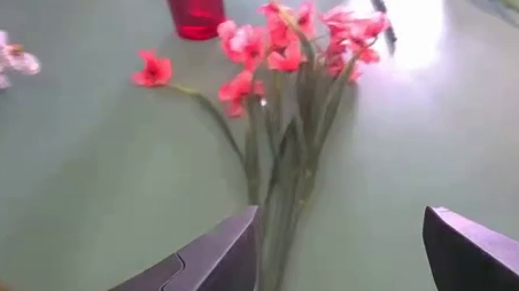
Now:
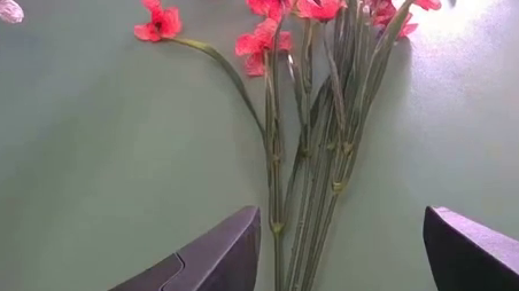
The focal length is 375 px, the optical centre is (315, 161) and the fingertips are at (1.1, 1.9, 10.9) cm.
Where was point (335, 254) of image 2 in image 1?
[303, 257]
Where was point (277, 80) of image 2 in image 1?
[253, 119]
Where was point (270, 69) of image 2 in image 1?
[247, 110]
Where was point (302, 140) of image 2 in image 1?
[274, 168]
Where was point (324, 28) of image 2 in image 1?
[289, 77]
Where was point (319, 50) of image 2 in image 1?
[286, 97]
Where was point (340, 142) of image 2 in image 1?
[302, 170]
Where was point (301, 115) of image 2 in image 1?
[273, 148]
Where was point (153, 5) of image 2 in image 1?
[148, 57]
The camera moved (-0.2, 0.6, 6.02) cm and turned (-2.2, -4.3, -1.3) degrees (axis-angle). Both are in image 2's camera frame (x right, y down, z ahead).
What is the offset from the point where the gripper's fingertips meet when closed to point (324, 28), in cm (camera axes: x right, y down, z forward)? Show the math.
Same point in image 1: (289, 77)
Lens distortion: small
With the camera's turn undone = (289, 77) rotated by (2.2, 4.3, 1.3) degrees = (319, 62)
Disparity in y = 62 - 28 = 34 px
Pixels from centre = 62 - 161 = -99 px
Depth = (focal length * move down - pixels from centre * move ahead) / disparity = (375 * 0.6 - (-99) * 6.02) / 34 = (225 - (-595.98)) / 34 = 820.98 / 34 = 24.1 cm
Right of the camera ~ 0.6 cm
Down from the camera ~ -8.7 cm
From the fingertips = (right, down, depth) - fingertips = (0.6, -8.7, 24.1) - (1.1, 1.9, 10.9) = (-0.5, -10.6, 13.2) cm
Between the fingers? no
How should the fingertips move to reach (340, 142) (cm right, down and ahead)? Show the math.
Same point in image 1: (302, 170)
Lens distortion: small
With the camera's turn undone = (302, 170) rotated by (2.2, 4.3, 1.3) degrees = (330, 156)
Disparity in y = 156 - 142 = 14 px
Pixels from centre = 156 - 161 = -5 px
Depth = (focal length * move down - pixels from centre * move ahead) / disparity = (375 * 0.6 - (-5) * 6.02) / 14 = (225 - (-30.1)) / 14 = 255.1 / 14 = 18.2 cm
Right of the camera = (x - centre x) * depth / focal length = (340 - 315) * 18.2 / 375 = 1.2 cm
Down from the camera = (y - centre y) * depth / focal length = (142 - 161) * 18.2 / 375 = -0.9 cm
From the fingertips = (right, down, depth) - fingertips = (1.2, -0.9, 18.2) - (1.1, 1.9, 10.9) = (0.1, -2.8, 7.3) cm
Between the fingers? no
